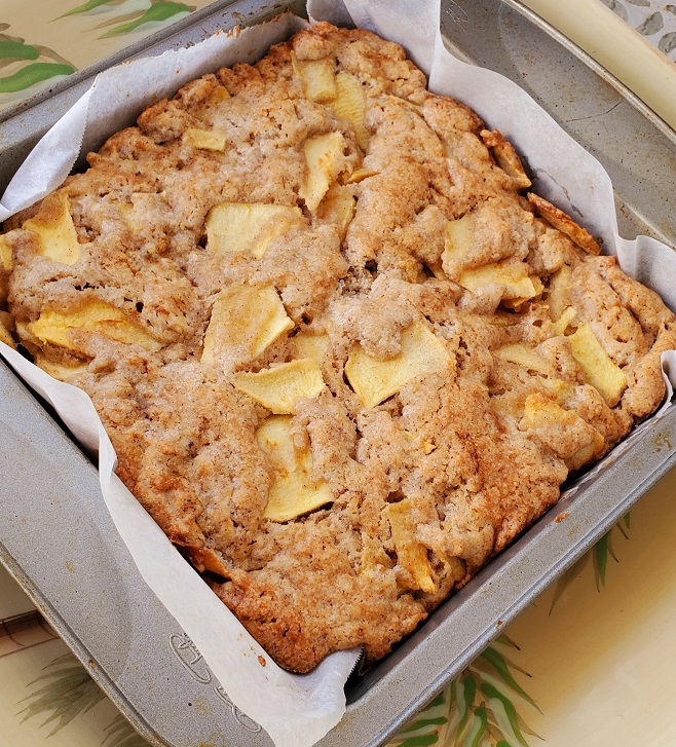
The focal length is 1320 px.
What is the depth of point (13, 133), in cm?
60.1
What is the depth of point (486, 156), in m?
0.658
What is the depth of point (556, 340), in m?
0.610
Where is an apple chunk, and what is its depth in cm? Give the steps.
Pixel: (90, 323)
Opposite edges: (29, 325), (160, 342)
Span in pixels = sqrt((160 - 29)^2 + (342 - 325)^2) = 132 px
Real span ≈ 5.7 cm
Distance = focal length * real span / span in pixels = 1320 * 5.7 / 132 = 57.0 cm
